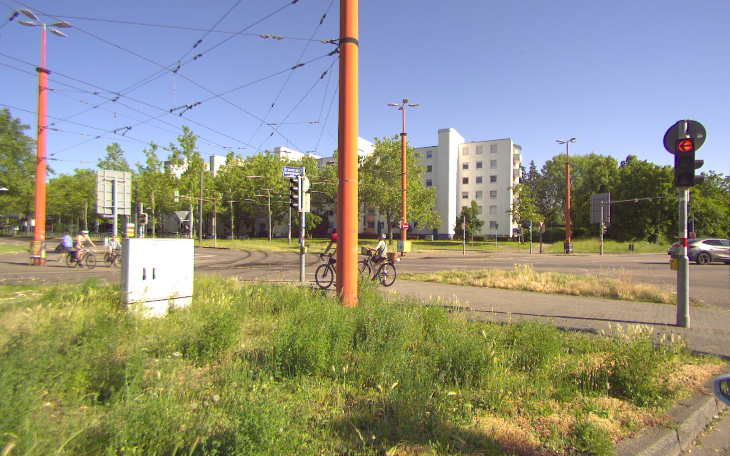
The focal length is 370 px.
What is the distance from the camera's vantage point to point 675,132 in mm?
6747

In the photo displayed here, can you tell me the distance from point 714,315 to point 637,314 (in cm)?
145

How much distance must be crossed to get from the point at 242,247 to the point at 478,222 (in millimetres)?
37676

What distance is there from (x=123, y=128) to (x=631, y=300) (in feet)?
57.3

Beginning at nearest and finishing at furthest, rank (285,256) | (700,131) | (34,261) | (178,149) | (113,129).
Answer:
(700,131) → (113,129) → (34,261) → (285,256) → (178,149)

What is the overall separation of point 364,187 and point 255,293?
46259 millimetres

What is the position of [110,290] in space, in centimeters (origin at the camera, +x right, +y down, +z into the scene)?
(-439, 98, 640)

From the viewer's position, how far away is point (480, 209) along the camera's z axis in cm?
7154

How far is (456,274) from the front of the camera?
1342 centimetres

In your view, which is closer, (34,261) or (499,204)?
(34,261)

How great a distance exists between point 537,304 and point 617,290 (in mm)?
3041

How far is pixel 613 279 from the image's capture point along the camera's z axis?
33.2 feet

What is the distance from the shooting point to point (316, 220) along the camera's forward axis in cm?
7684

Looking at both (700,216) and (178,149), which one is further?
(700,216)

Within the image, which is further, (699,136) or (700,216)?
(700,216)

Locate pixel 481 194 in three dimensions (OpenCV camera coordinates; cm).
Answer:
(2171, -671, 7154)

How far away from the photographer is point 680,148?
6.43 metres

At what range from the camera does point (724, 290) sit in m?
10.5

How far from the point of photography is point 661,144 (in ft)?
22.6

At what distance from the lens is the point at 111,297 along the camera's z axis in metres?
6.36

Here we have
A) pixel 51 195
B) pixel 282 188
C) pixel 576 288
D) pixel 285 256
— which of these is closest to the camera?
pixel 576 288

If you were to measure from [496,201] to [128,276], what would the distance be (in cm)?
7006

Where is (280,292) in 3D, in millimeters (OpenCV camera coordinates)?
(-1809, 1235, 7794)
